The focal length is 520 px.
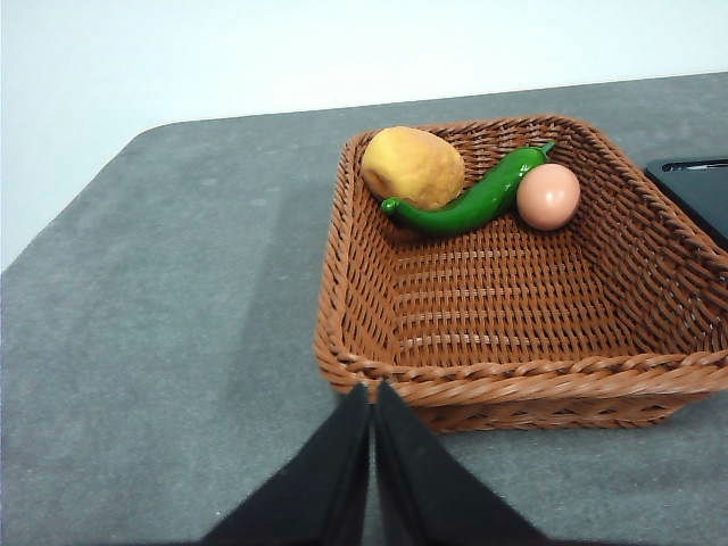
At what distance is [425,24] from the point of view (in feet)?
2.12

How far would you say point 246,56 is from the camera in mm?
655

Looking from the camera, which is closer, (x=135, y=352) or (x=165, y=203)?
(x=135, y=352)

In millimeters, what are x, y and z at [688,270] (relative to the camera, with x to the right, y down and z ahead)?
(157, -2, 258)

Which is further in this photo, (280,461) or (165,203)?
(165,203)

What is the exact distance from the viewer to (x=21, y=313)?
366 mm

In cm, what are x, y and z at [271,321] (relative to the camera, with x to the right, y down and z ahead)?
(-6.6, 3.1, 33.5)

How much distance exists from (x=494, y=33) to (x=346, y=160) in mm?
392

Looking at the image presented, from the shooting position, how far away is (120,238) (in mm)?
445

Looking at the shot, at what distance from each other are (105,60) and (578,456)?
0.69 meters

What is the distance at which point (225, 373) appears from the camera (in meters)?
0.30

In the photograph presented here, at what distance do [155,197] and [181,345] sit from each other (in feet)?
0.79

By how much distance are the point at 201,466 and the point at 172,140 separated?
513 mm

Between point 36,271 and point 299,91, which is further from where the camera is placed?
point 299,91

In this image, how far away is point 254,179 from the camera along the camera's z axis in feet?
1.74

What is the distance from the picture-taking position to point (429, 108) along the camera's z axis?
0.67m

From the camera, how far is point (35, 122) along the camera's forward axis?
0.68 m
